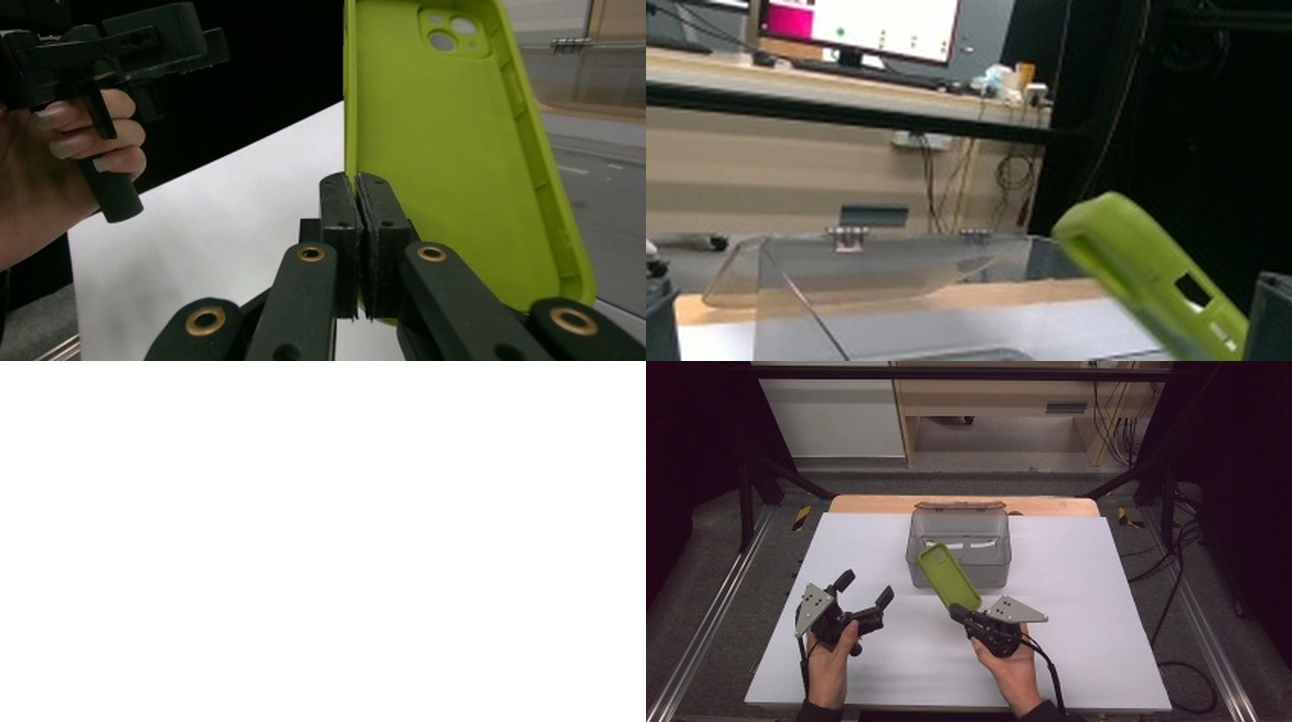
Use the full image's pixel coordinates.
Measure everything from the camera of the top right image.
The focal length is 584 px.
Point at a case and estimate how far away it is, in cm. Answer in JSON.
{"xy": [1148, 274], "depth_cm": 15.9}
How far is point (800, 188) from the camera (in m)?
1.551
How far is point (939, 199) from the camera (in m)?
1.734
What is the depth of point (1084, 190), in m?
1.510
